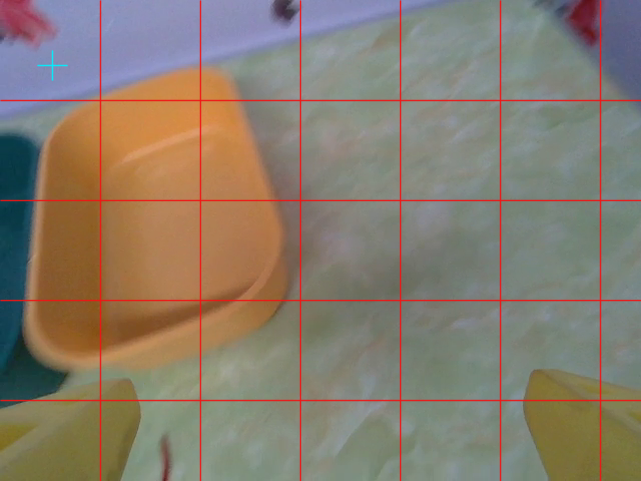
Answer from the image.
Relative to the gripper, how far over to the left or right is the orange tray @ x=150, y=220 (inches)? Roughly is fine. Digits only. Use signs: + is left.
+6
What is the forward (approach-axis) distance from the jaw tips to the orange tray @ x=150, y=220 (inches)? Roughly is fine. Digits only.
10
